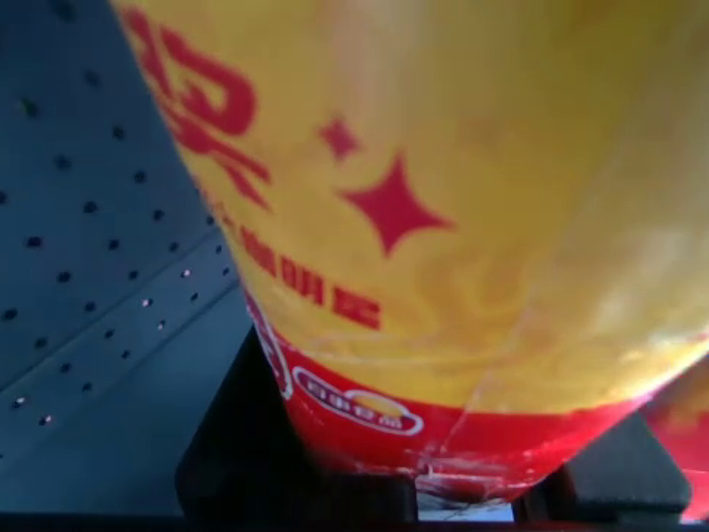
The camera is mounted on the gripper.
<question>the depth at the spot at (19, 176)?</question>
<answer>about 17.6 centimeters</answer>
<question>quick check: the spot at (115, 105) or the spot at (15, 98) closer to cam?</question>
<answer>the spot at (15, 98)</answer>
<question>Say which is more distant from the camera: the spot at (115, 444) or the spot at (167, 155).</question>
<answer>the spot at (115, 444)</answer>
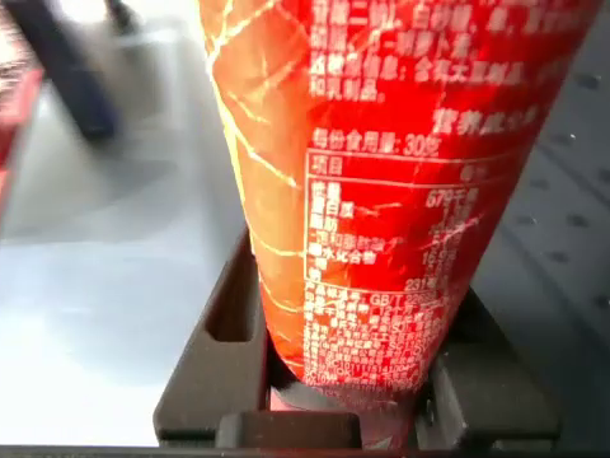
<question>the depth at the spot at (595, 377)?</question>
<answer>about 17.1 centimeters</answer>
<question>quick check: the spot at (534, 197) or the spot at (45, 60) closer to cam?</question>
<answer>the spot at (534, 197)</answer>
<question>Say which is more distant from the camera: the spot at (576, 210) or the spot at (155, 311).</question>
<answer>the spot at (155, 311)</answer>
